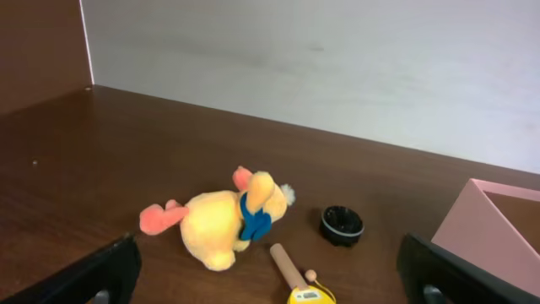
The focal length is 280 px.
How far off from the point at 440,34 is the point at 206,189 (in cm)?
49.8

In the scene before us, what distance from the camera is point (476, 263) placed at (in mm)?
276

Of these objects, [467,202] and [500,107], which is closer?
[467,202]

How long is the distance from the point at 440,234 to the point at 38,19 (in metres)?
0.778

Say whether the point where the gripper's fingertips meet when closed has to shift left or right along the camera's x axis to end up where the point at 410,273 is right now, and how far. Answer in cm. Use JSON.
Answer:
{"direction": "right", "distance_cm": 4.6}

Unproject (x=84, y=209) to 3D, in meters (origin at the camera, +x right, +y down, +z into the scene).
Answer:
(-0.222, 0.068, 0.323)

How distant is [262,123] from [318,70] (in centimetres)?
16.3

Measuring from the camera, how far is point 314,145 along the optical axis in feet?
1.810

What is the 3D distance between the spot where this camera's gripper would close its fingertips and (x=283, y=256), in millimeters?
212

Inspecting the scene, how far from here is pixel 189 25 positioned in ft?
1.890

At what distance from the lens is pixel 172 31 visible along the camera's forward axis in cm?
58.8

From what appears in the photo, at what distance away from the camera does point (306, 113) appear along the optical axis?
0.612 metres

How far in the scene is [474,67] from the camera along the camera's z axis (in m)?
0.512

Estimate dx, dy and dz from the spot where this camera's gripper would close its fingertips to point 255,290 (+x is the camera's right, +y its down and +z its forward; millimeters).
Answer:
(-15, 100, 170)

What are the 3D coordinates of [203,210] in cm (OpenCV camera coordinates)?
(-6.5, 5.6, 26.4)

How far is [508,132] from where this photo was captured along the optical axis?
55.3 centimetres

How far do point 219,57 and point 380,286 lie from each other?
0.515 metres

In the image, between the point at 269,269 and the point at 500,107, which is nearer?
the point at 269,269

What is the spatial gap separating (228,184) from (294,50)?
1.046 ft

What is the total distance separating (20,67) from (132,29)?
8.57 inches

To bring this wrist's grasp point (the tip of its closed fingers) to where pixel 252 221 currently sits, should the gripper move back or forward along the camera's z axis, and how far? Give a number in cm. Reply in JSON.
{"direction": "forward", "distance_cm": 17.7}

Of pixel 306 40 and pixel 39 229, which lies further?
pixel 306 40

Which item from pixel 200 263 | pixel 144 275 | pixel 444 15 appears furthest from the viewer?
pixel 444 15

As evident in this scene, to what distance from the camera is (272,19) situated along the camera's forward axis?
541 mm

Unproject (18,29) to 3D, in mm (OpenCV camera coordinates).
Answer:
(-462, -226, 498)

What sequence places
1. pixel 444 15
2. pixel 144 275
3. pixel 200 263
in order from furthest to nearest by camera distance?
pixel 444 15 → pixel 200 263 → pixel 144 275

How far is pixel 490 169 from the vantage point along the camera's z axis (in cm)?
56.8
